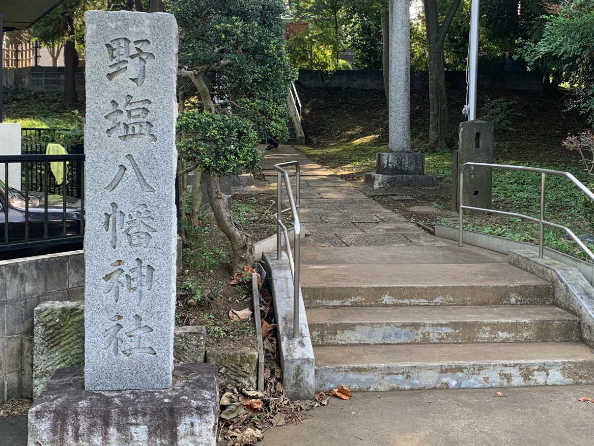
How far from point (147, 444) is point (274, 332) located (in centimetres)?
172

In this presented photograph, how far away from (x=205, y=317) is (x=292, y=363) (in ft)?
2.77

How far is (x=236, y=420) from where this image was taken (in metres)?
4.64

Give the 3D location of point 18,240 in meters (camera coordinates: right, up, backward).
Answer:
(-2.11, -0.13, -5.27)

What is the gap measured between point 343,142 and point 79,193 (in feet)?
52.7

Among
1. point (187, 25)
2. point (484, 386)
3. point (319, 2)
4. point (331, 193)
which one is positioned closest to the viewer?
point (484, 386)

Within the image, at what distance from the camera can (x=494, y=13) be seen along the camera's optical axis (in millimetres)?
19922

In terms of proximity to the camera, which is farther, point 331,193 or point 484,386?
point 331,193

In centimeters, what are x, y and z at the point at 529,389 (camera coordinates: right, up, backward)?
(178, -127, -528)

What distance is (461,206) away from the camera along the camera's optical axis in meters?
8.04

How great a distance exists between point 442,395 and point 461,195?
3664 mm

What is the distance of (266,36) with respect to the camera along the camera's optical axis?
6177mm

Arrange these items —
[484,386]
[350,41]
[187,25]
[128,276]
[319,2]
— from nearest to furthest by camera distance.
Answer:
[128,276] < [484,386] < [187,25] < [319,2] < [350,41]

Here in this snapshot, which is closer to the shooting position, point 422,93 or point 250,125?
point 250,125

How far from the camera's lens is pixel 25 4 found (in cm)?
1236

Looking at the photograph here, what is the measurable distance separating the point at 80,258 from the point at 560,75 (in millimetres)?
17431

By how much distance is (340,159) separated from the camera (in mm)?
18182

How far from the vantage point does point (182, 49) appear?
630 cm

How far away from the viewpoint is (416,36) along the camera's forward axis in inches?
1048

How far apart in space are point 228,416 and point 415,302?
2.24 m

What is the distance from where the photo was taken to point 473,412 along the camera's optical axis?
4852 millimetres

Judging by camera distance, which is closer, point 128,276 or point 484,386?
point 128,276

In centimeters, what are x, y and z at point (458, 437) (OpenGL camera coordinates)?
(104, -138, -448)
